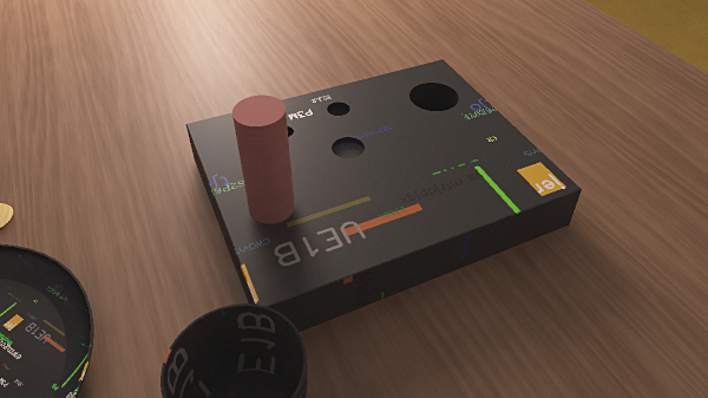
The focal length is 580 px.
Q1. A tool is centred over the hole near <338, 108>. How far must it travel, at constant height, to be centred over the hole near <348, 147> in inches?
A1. 1.5 in

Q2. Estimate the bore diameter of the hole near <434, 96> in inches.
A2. 1.3 in

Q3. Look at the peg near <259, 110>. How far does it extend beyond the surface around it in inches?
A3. 2.5 in

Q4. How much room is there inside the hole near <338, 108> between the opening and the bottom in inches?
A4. 0.2 in

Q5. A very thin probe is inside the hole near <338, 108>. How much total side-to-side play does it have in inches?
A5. 0.6 in

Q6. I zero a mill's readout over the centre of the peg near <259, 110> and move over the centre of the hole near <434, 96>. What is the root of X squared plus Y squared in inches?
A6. 5.4 in

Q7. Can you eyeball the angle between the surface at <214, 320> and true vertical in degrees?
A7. 1 degree

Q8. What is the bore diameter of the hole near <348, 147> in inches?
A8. 0.8 in

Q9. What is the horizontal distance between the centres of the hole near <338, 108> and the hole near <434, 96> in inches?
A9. 2.5 in

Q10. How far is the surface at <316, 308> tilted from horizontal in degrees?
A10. 90 degrees

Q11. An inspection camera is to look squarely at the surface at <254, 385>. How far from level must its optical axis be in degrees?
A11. 90 degrees

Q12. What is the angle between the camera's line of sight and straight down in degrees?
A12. 45 degrees

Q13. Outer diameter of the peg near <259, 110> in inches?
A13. 0.9 in

